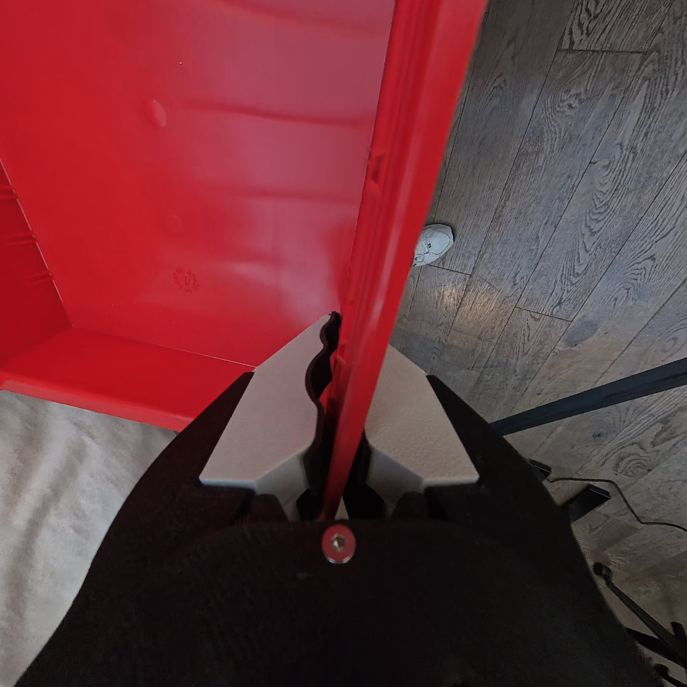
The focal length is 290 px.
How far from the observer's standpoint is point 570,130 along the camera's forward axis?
0.692 metres

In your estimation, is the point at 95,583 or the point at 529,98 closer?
the point at 95,583

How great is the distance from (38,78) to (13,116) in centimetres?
2.4

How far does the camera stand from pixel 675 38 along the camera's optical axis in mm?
569

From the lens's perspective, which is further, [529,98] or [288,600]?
[529,98]

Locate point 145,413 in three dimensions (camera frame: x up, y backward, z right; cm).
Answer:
(-4.0, -16.6, -11.4)

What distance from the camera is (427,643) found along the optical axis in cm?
4.0

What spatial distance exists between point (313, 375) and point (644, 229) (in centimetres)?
104.2

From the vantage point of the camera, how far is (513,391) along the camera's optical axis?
44.04 inches

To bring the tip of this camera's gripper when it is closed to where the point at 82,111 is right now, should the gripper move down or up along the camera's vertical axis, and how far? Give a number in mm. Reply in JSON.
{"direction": "up", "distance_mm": 90}

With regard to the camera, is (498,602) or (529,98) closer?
(498,602)

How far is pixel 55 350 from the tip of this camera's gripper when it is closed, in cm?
17.7

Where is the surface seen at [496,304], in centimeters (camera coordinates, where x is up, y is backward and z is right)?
(13.1, -97.5, 51.9)

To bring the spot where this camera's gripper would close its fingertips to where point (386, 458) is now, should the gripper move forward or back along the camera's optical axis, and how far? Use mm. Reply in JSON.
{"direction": "back", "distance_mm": 84}

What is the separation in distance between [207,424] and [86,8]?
166mm

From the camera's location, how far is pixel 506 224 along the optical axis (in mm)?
846

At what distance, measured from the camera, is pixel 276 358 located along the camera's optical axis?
0.336ft

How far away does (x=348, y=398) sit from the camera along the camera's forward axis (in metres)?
0.072

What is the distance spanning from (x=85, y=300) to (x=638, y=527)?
1901 millimetres

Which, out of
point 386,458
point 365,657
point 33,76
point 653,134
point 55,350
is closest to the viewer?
point 365,657

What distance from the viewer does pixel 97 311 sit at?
7.32 inches

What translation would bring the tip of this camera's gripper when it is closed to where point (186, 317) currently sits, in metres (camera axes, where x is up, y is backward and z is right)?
(0.003, -0.031, -0.099)

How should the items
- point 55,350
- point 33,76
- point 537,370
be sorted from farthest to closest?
point 537,370
point 55,350
point 33,76

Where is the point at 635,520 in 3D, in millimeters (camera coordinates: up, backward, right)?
(-728, -1188, 1204)

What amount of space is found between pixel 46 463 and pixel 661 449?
1.582 m

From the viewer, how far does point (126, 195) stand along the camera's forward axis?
0.146 m

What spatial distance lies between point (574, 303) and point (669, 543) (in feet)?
3.865
